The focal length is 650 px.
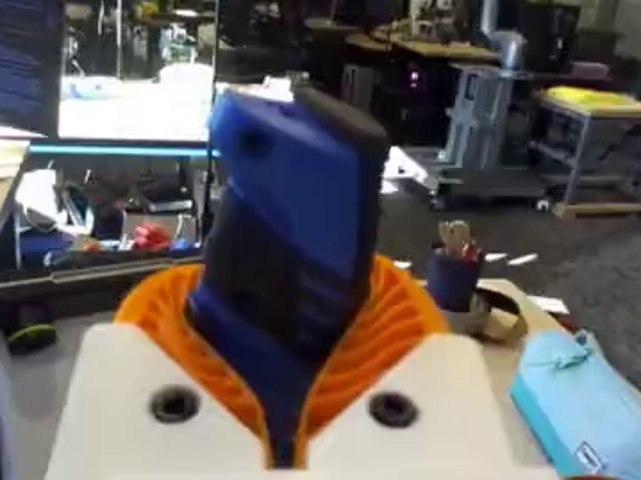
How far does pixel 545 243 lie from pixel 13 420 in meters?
3.73

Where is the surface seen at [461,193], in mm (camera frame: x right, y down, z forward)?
(871, -292, 4171)

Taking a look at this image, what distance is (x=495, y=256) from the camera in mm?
3498

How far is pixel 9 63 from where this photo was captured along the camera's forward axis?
4.282 feet

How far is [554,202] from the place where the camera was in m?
4.35

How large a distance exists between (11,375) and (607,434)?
1.752 feet

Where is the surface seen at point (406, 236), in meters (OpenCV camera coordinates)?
(0.459, -0.021, 3.616)

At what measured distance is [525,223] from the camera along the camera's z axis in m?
4.01

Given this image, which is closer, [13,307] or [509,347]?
[13,307]

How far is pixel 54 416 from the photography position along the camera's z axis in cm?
25.5

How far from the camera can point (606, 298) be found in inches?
125.24

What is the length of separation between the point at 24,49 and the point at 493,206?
342.8 cm

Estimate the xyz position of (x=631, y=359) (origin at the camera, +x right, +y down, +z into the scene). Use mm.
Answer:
(1210, 469, 2691)

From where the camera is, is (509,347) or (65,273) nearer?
(65,273)

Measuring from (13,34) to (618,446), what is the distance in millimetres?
1279

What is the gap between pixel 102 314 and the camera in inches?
11.06

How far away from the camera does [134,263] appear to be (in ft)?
0.97

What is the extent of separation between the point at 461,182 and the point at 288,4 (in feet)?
7.55

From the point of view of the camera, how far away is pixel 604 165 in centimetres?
471.0

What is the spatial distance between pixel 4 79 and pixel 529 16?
4.06m
